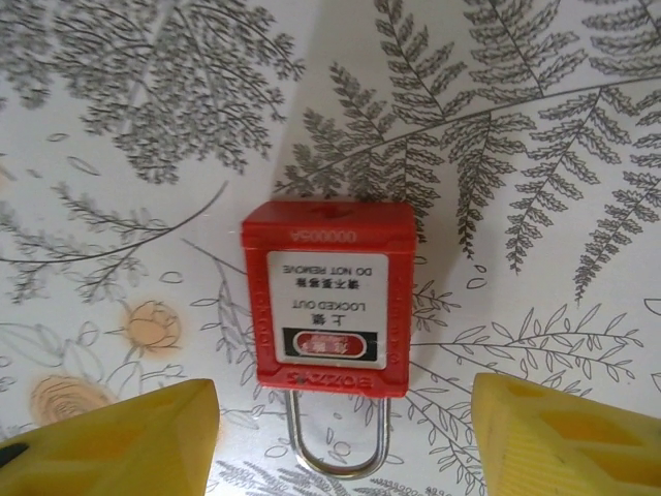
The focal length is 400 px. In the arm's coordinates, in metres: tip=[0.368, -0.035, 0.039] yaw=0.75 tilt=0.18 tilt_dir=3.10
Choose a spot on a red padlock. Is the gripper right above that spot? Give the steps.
Red padlock: pixel (327, 310)
Where the gripper would land: (344, 381)
Error right in the image ≈ -0.004 m
Error up in the image ≈ 0.020 m
Image right, in the arm's axes = (cos(yaw), sin(yaw)) = (cos(0.75), sin(0.75)) = (0.732, 0.682)
Image up, in the arm's axes = (-sin(yaw), cos(yaw)) = (-0.682, 0.732)
Move = error right × image right + error up × image up = -0.004 × (0.732, 0.682) + 0.020 × (-0.682, 0.732) = (-0.017, 0.012) m
Target = tip + move = (0.368, -0.035) + (-0.017, 0.012) = (0.351, -0.023) m
Length of the move = √((-0.017)² + 0.012²) = 0.021 m
Lined up (within 0.02 m)? 0.021 ≥ 0.02, so no
